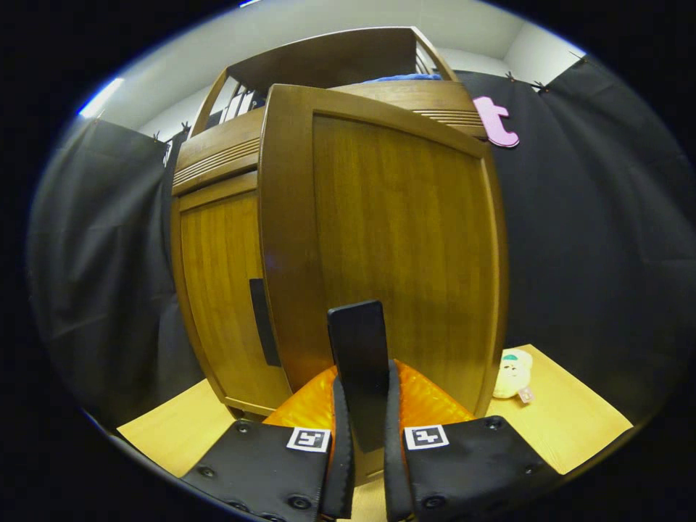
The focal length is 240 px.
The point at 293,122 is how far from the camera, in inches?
Looks like 4.7in.
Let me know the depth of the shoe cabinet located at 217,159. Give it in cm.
Close to 30.3cm.
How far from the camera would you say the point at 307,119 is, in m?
About 0.124m.
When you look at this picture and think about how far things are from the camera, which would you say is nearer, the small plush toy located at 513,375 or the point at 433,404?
The point at 433,404 is closer.
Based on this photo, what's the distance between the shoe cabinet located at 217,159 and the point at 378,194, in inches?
12.2in or so.
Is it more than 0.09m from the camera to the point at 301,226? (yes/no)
Yes
